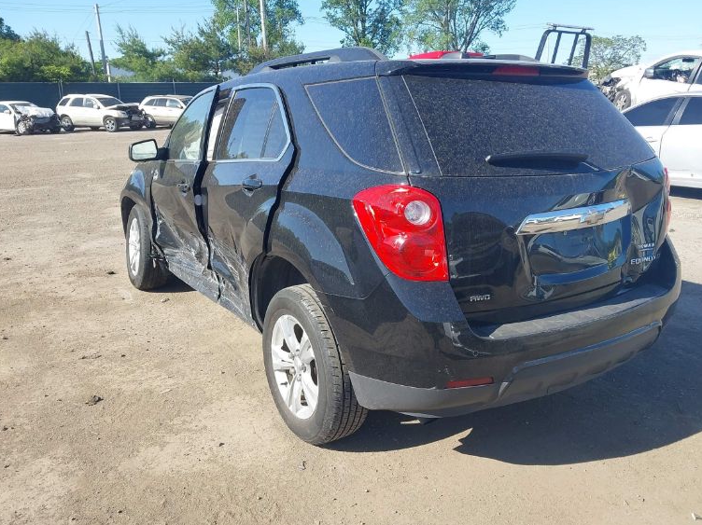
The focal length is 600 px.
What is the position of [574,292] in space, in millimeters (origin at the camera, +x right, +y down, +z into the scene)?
(990, 132, 2641)

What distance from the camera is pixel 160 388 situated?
367cm

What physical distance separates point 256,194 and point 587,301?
1727 millimetres

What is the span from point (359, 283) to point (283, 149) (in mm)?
993

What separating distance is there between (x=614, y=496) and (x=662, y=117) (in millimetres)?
8255

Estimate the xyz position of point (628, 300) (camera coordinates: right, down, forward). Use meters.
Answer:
(1.30, 0.18, 2.79)

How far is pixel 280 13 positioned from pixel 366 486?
82359mm

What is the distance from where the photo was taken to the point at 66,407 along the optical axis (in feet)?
11.4

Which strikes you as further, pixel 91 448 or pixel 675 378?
pixel 675 378

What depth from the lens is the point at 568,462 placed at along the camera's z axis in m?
2.85

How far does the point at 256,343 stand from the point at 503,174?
2415mm

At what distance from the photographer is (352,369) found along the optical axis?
258 cm

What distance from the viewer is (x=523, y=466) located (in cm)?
284

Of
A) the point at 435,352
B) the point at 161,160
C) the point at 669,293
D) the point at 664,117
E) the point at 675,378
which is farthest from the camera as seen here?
the point at 664,117

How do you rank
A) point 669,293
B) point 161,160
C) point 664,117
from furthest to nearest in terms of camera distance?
1. point 664,117
2. point 161,160
3. point 669,293

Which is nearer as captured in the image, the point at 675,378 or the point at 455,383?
the point at 455,383

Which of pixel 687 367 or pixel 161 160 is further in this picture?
pixel 161 160

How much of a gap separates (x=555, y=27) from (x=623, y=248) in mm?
5373

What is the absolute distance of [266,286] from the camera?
10.9 ft

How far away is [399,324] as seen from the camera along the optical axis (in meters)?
2.36

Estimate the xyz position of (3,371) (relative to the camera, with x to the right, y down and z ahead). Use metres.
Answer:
(-2.25, 0.71, 3.93)

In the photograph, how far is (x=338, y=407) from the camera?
2.71 meters

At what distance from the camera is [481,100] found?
271 centimetres
